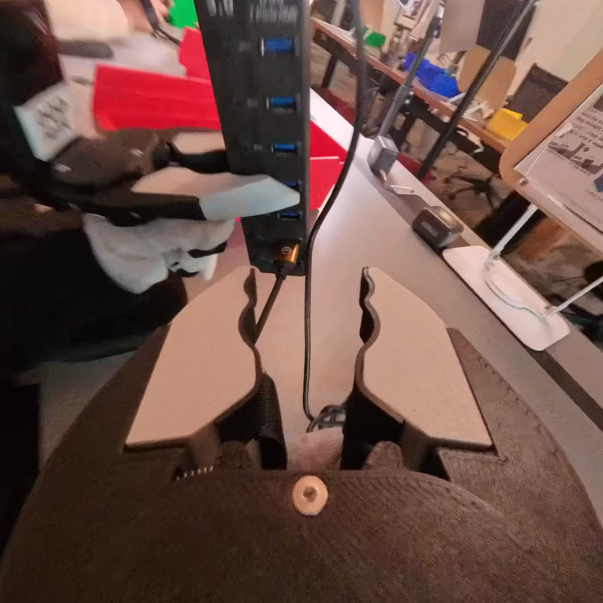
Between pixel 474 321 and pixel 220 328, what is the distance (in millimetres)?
465

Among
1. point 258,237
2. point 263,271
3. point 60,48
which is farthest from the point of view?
point 60,48

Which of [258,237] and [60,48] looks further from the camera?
[60,48]

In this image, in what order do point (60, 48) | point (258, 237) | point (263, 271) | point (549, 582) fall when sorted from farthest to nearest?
point (60, 48) > point (263, 271) > point (258, 237) > point (549, 582)

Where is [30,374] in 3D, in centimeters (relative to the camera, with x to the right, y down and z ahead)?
(-20.2, 5.4, 23.3)

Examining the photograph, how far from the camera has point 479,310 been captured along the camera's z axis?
47.6 cm

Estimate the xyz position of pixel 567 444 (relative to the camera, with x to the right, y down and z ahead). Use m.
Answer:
(0.323, 0.172, 0.359)

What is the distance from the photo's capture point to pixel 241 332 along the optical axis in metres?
0.091

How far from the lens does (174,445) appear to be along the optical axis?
63 mm

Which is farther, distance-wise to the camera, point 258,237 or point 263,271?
point 263,271

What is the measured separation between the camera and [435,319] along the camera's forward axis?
95 millimetres

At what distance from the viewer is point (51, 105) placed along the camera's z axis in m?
0.168

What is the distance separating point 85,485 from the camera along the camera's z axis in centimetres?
5.7

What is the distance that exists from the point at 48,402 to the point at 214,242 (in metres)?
0.173

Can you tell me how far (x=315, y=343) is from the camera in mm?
332

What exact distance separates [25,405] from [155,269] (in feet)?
0.438

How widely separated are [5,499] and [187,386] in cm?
24.0

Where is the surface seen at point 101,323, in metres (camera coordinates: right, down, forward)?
(-0.164, 0.017, 0.252)

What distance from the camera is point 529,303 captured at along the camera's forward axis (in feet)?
1.745

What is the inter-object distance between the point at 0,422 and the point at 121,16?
83.7 centimetres

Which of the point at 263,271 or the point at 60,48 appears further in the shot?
the point at 60,48

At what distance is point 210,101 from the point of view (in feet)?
1.508

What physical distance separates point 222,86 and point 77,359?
226 mm
